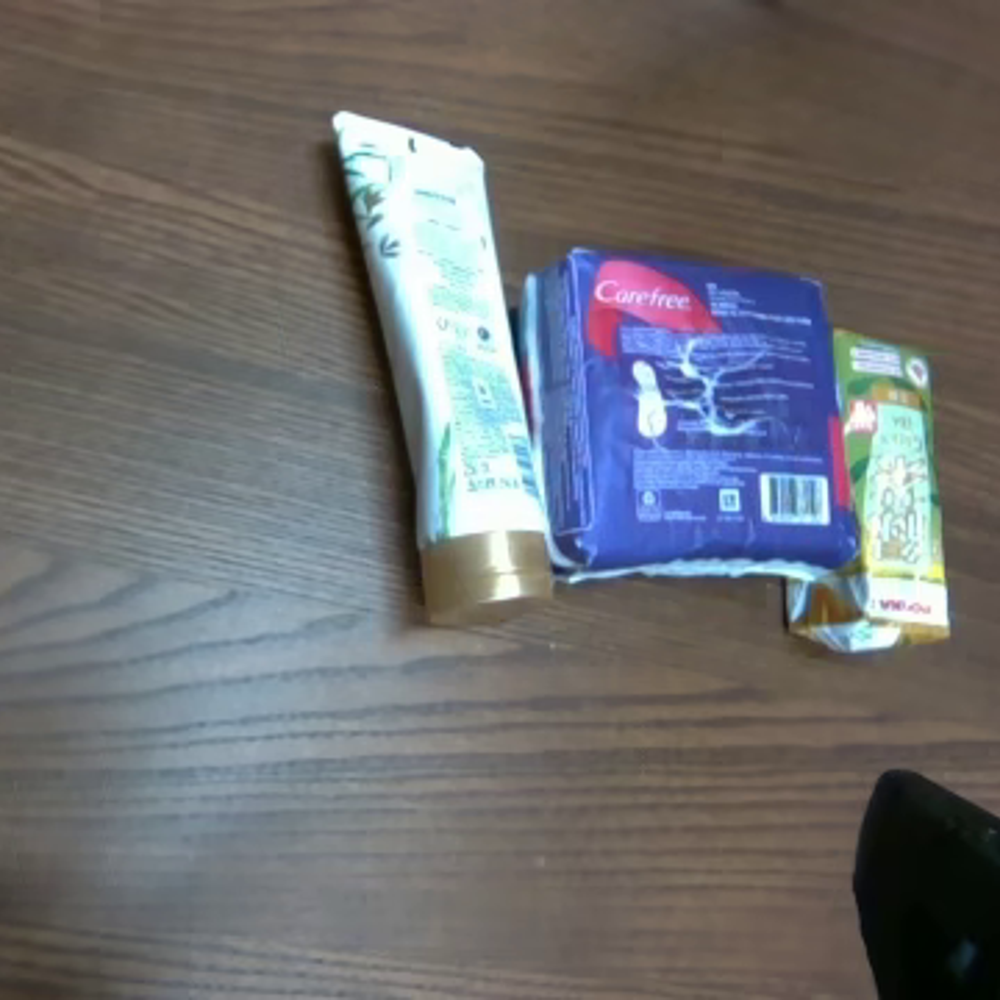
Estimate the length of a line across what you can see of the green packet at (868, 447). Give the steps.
True size ≈ 13.5 cm
Edges: (868, 340), (868, 648)
Size in the image = 648 − 340 = 308 px
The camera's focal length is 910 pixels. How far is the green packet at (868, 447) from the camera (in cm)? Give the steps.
Distance from the camera = focal length × true size ÷ size in the image = 910 × 13.5 ÷ 308 = 39.9 cm
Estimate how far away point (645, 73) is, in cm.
45.7
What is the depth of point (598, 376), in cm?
34.0
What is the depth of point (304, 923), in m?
0.319
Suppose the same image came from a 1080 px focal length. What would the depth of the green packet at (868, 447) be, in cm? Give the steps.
Distance from the camera = focal length × true size ÷ size in the image = 1080 × 13.5 ÷ 308 = 47.3 cm
